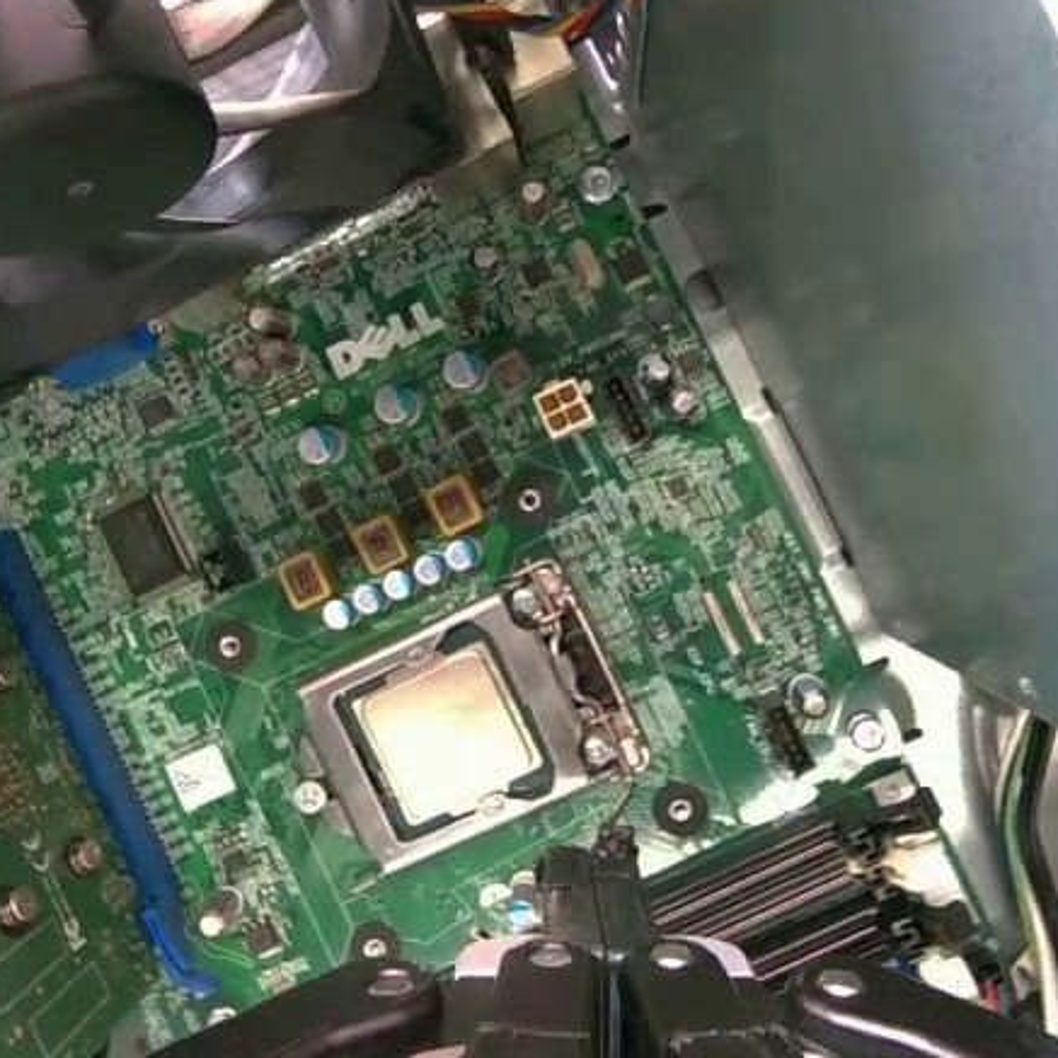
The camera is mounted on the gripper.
Using the green motherboard at pixel <485, 456> as the baseline, is the case fan farther from the camera or closer to it?

Closer.

Destination is the cpu. Moving the case fan there: closer to the camera or farther from the camera?

Farther.

Which horizontal direction does the case fan take toward the green motherboard at pixel <485, 456> in this image, right or left?

Right.

Which horizontal direction in the frame leads the cpu to the case fan?

Left.

Is the cpu thinner than 6.9 cm across?

Yep.

The cpu doesn't move. Which direction in the frame, up or down, does the case fan have to travel to reach it?

Down.

